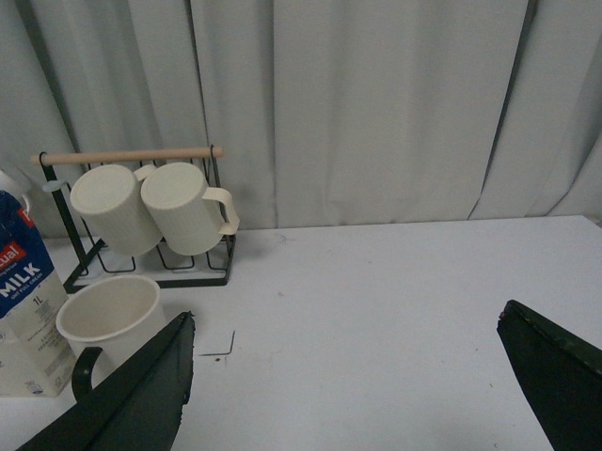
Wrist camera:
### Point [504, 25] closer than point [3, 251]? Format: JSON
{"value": false}

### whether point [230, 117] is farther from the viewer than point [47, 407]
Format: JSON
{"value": true}

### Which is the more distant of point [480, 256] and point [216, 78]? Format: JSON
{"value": "point [480, 256]"}

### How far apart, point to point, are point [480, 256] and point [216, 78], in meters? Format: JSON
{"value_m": 0.465}

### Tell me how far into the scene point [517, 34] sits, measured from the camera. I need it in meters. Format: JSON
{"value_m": 0.473}

